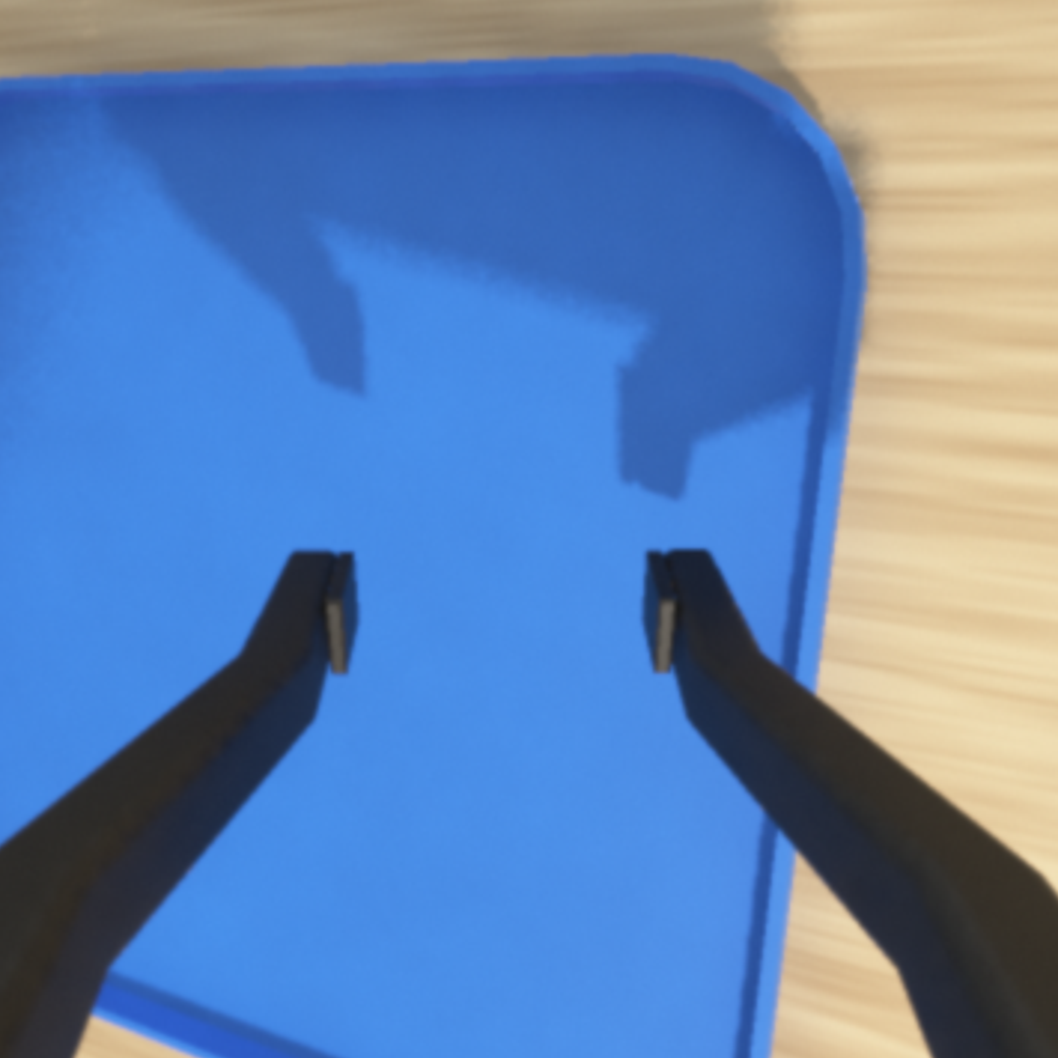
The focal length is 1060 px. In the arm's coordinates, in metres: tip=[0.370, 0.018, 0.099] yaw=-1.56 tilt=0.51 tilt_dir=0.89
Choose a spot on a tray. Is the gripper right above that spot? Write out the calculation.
Tray: pixel (496, 493)
Where the gripper would land: (573, 547)
Error right in the image ~ -0.015 m
Error up in the image ~ 0.009 m
Image right, in the arm's axes = (cos(yaw), sin(yaw)) = (cos(-1.56), sin(-1.56)) = (0.011, -1.000)
Image up, in the arm's axes = (-sin(yaw), cos(yaw)) = (1.000, 0.011)
Move = error right * image right + error up * image up = -0.015 * (0.011, -1.000) + 0.009 * (1.000, 0.011) = (0.009, 0.015) m
Target = tip + move = (0.370, 0.018) + (0.009, 0.015) = (0.379, 0.033) m
Length of the move = sqrt(0.009**2 + 0.015**2) = 0.017 m
Lined up (within 0.02 m)? 0.017 < 0.02, so yes
